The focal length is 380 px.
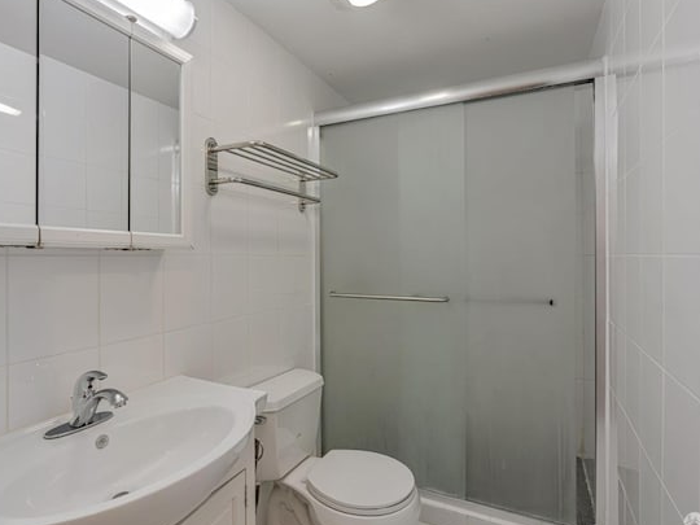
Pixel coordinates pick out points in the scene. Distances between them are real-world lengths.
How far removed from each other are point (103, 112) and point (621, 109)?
1527mm

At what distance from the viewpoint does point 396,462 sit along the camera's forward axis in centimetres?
155

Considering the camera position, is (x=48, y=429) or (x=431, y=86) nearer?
(x=48, y=429)

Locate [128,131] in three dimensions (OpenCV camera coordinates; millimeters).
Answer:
(-612, -364, 1060)

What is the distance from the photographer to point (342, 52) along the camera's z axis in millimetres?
1821

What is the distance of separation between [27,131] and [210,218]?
579 mm

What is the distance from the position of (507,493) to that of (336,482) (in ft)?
2.51

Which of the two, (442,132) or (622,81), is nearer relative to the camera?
(622,81)

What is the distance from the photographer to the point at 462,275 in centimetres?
169

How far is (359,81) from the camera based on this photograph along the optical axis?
213cm

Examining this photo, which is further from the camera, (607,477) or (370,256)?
(370,256)

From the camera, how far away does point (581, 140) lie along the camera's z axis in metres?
1.59

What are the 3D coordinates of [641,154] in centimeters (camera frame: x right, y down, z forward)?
(75, -28, 96)

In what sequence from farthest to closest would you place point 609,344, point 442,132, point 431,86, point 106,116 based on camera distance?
point 431,86, point 442,132, point 609,344, point 106,116

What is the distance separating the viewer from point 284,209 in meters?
1.78

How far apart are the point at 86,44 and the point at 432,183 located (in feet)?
4.33

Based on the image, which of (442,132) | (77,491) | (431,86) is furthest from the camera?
(431,86)

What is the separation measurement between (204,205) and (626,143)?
1372 mm

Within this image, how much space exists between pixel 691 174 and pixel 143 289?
1.33 metres

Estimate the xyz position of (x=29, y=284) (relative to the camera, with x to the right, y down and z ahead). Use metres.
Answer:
(-0.74, 0.05, 0.89)

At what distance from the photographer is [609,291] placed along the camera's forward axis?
1382mm

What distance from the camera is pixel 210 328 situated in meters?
1.38

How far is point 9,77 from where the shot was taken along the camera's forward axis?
0.82 meters
